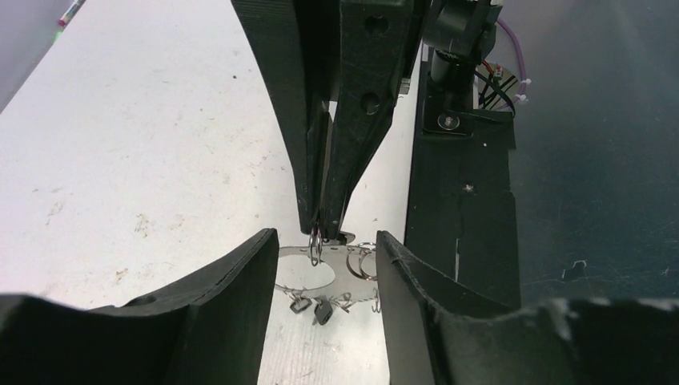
### Which is further into the scene, point [200, 30] or point [590, 127]?
Point [200, 30].

### From where this photo was taken, how far away is point [92, 291]?
Around 0.434 m.

### Hey, which is nearer the camera, point [350, 159] or point [62, 83]?
Point [350, 159].

### Estimate the real-world distance between point [62, 83] and point [200, 30].
Around 0.263 m.

### What distance separates point [381, 319] from the camera?
Around 0.390 m.

